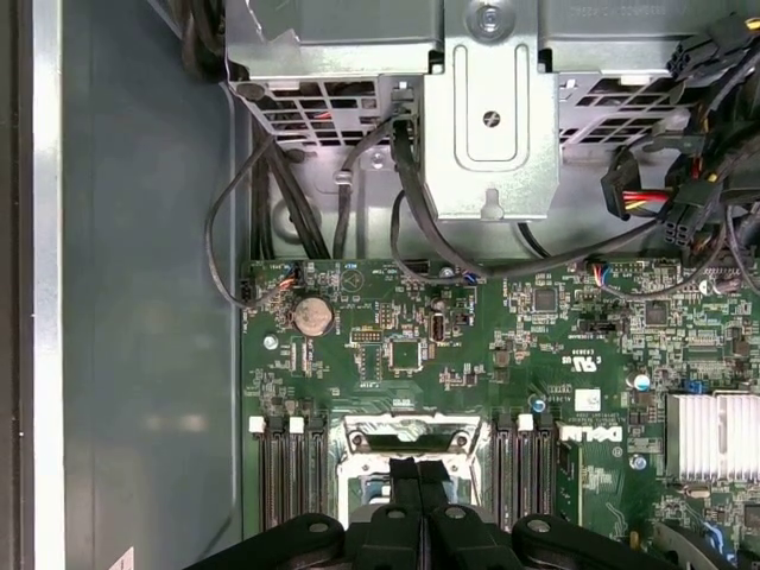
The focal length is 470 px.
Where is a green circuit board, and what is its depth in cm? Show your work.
Pixel: (405, 349)
Edges: (241, 393), (666, 411)
Span in the image = √((666 - 241)² + (411 - 393)²) = 425 px
Physical span ≈ 22.6 cm
Distance = focal length × physical span / span in the image = 470 × 22.6 / 425 = 25.0 cm
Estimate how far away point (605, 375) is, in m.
0.246
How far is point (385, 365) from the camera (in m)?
0.251
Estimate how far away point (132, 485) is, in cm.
15.3
